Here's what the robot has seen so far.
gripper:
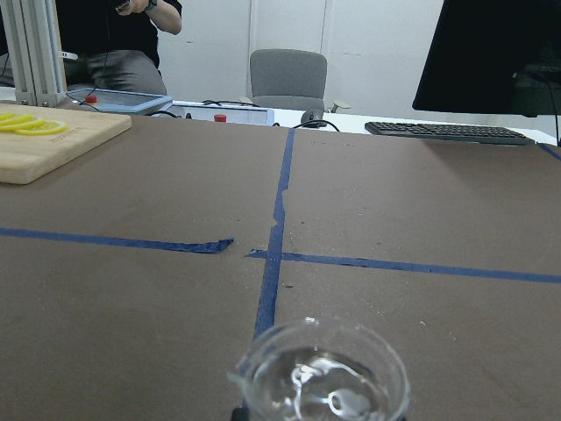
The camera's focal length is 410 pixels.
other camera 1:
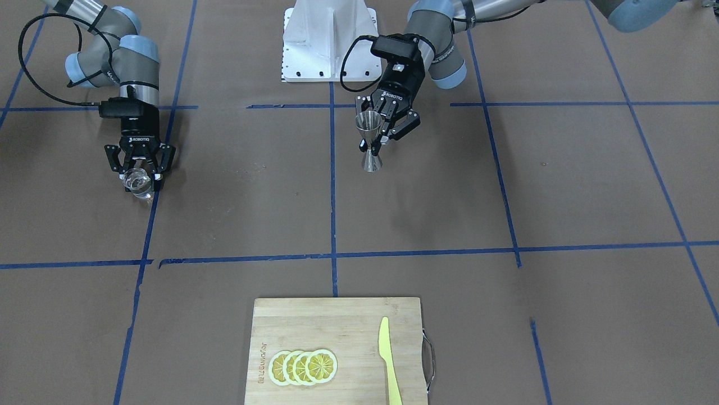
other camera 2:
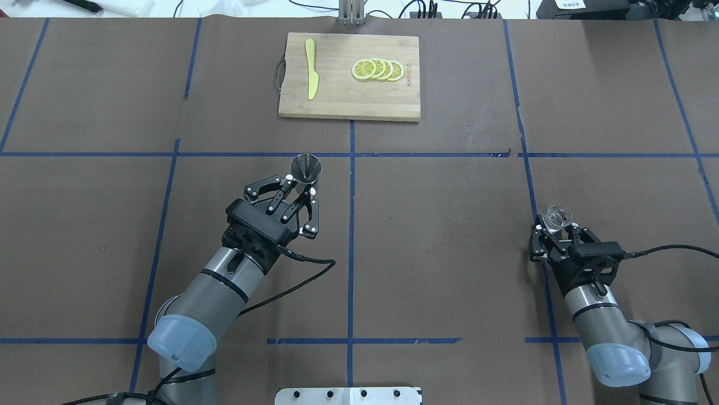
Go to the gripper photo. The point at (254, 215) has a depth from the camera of 36 centimeters.
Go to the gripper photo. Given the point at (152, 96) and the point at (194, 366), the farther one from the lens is the point at (152, 96).
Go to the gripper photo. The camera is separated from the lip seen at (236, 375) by 20 centimeters.
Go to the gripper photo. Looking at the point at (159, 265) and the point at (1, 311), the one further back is the point at (159, 265).
